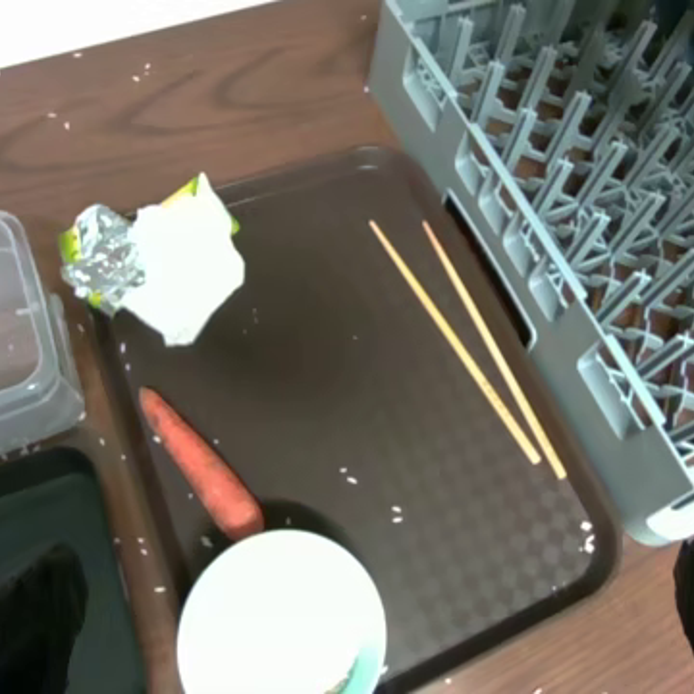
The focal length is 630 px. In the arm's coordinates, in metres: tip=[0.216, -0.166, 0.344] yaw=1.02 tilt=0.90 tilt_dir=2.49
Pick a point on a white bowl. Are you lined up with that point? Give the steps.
White bowl: pixel (282, 635)
Spot straight below the gripper: (312, 621)
Offset right in the picture ≈ -0.018 m
Offset up in the picture ≈ -0.007 m
Picture right, in the arm's axes = (cos(yaw), sin(yaw)) = (cos(1.02), sin(1.02)) = (0.523, 0.852)
Picture up, in the arm's axes = (-sin(yaw), cos(yaw)) = (-0.852, 0.523)
Move = offset right · picture right + offset up · picture up = -0.018 · (0.523, 0.852) + (-0.007) · (-0.852, 0.523) = (-0.003, -0.019) m
Target = tip + move = (0.216, -0.166) + (-0.003, -0.019) = (0.213, -0.185) m
Length of the move = √((-0.003)² + (-0.019)²) = 0.019 m
Lined up (within 0.02 m)? 0.019 < 0.02, so yes
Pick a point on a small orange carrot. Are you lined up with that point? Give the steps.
Small orange carrot: pixel (234, 509)
Spot straight below the gripper: (312, 621)
Offset right in the picture ≈ -0.053 m
Offset up in the picture ≈ 0.066 m
Picture right, in the arm's axes = (cos(yaw), sin(yaw)) = (cos(1.02), sin(1.02)) = (0.523, 0.852)
Picture up, in the arm's axes = (-sin(yaw), cos(yaw)) = (-0.852, 0.523)
Move = offset right · picture right + offset up · picture up = -0.053 · (0.523, 0.852) + 0.066 · (-0.852, 0.523) = (-0.084, -0.011) m
Target = tip + move = (0.216, -0.166) + (-0.084, -0.011) = (0.132, -0.177) m
Length of the move = √((-0.084)² + (-0.011)²) = 0.085 m
Lined up (within 0.02 m)? 0.085 ≥ 0.02, so no
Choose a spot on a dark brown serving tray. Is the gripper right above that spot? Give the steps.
Dark brown serving tray: pixel (320, 382)
Spot straight below the gripper: (312, 621)
Offset right in the picture ≈ -0.002 m
Offset up in the picture ≈ 0.167 m
Picture right, in the arm's axes = (cos(yaw), sin(yaw)) = (cos(1.02), sin(1.02)) = (0.523, 0.852)
Picture up, in the arm's axes = (-sin(yaw), cos(yaw)) = (-0.852, 0.523)
Move = offset right · picture right + offset up · picture up = -0.002 · (0.523, 0.852) + 0.167 · (-0.852, 0.523) = (-0.143, 0.086) m
Target = tip + move = (0.216, -0.166) + (-0.143, 0.086) = (0.073, -0.080) m
Length of the move = √((-0.143)² + 0.086²) = 0.167 m
Lined up (within 0.02 m)? 0.167 ≥ 0.02, so no
